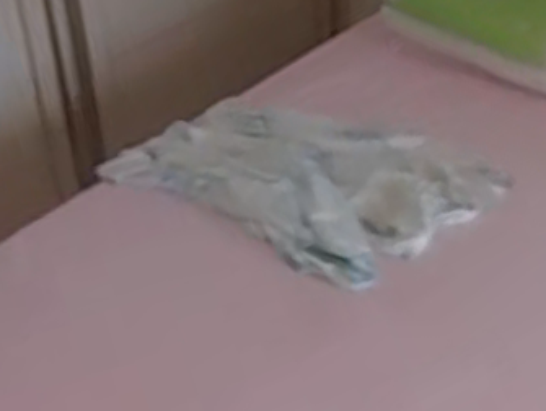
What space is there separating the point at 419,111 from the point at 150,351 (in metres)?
0.604

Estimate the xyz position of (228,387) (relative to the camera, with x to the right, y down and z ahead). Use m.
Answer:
(-0.071, 0.290, 1.636)

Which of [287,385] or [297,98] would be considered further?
[297,98]

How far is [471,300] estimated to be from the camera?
62.22 inches

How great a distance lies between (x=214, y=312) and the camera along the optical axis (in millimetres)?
1605

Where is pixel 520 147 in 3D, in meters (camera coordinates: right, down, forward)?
(0.408, -0.096, 1.663)

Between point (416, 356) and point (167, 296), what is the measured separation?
39.7 cm

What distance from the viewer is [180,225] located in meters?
1.554

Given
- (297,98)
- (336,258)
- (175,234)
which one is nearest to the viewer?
(336,258)

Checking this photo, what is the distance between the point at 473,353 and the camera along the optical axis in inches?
57.58

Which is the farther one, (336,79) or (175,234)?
(336,79)

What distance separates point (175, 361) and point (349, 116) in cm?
51.0

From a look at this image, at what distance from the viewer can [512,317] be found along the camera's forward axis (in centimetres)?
154.4

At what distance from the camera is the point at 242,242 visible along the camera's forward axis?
1.554m

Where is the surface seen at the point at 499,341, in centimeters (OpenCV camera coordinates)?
(32.1, 19.2, 144.8)

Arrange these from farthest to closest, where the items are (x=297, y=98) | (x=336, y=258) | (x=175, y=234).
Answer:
(x=297, y=98) > (x=175, y=234) > (x=336, y=258)

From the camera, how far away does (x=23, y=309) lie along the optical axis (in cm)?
152.5

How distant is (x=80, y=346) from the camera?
1.586 meters

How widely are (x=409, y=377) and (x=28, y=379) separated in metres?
0.582

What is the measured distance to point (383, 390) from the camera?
1.471 m

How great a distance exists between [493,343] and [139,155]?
1.984 ft

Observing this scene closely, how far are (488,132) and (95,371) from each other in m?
0.749

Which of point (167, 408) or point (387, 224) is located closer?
point (387, 224)
